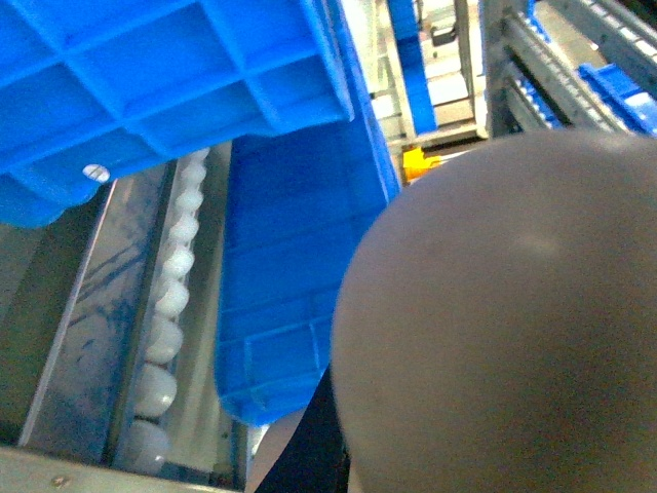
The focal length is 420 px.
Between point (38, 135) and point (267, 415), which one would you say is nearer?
point (38, 135)

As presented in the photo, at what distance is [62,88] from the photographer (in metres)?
0.129

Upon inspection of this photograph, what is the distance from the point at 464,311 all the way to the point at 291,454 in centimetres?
4.0

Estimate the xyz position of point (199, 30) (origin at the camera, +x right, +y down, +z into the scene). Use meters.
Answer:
(-0.041, -0.067, 0.120)

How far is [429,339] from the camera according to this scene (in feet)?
0.202

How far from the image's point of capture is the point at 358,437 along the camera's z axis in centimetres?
6.7

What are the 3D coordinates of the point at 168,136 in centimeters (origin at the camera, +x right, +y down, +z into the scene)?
(-6.1, -4.4, 14.8)

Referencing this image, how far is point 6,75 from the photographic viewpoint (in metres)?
0.120

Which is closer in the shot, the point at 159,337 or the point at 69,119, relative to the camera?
the point at 69,119

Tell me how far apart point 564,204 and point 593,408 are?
2.8 centimetres

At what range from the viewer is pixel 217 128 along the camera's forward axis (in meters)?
0.147

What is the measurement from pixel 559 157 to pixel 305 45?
8.6 cm

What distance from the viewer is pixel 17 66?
4.66 inches

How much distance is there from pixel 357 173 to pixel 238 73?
267 millimetres

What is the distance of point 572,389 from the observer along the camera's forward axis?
0.053 m

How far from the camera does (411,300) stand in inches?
2.56

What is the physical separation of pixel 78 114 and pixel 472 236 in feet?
0.447

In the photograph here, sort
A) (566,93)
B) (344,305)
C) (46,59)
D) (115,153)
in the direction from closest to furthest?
(344,305)
(46,59)
(115,153)
(566,93)

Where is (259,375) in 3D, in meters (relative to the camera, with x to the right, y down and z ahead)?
(-0.056, 0.085, 0.292)

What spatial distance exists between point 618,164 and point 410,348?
0.137ft

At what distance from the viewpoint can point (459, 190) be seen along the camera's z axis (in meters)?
0.071

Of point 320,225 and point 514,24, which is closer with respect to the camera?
point 320,225

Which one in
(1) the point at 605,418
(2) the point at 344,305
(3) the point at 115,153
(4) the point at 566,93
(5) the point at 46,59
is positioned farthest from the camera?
(4) the point at 566,93
